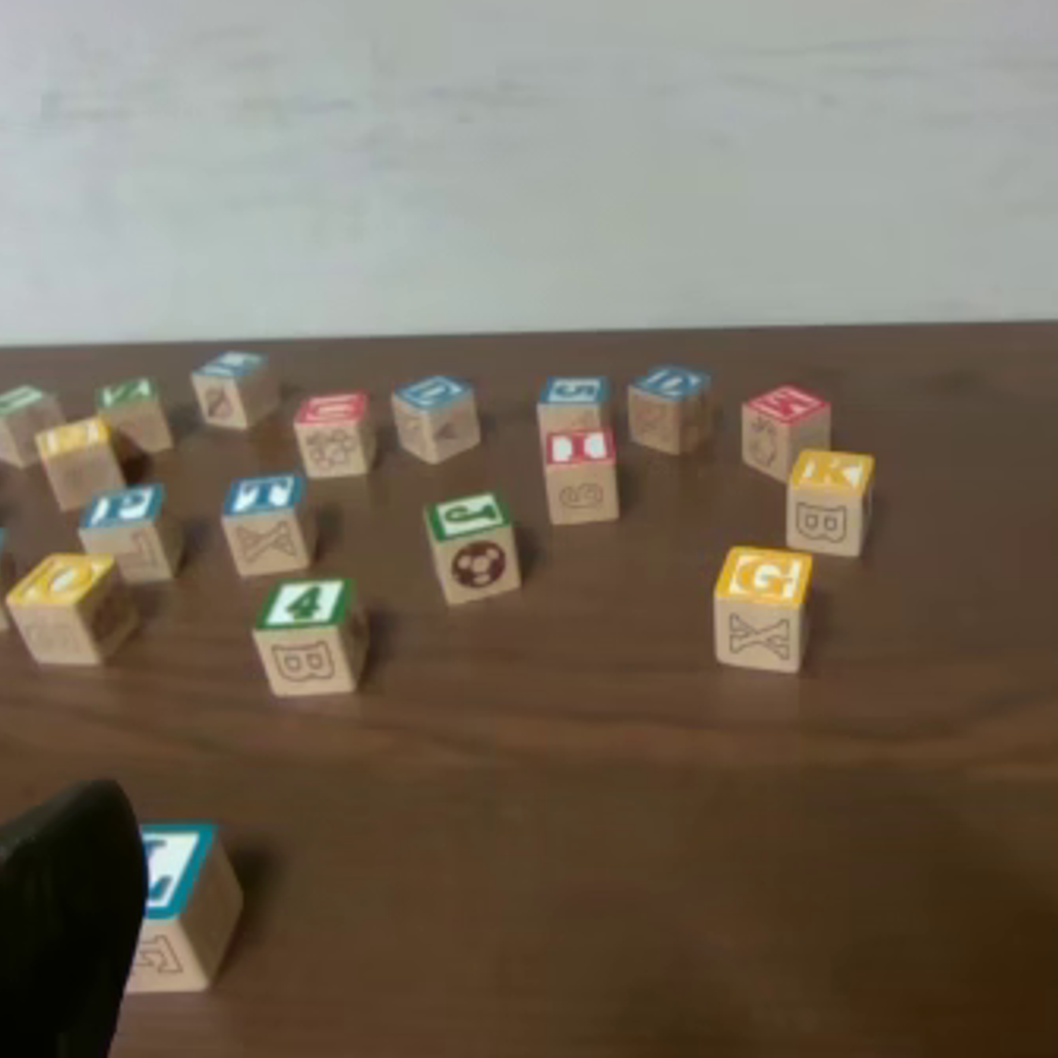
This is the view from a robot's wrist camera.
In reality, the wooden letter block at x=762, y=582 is 3 cm wide.
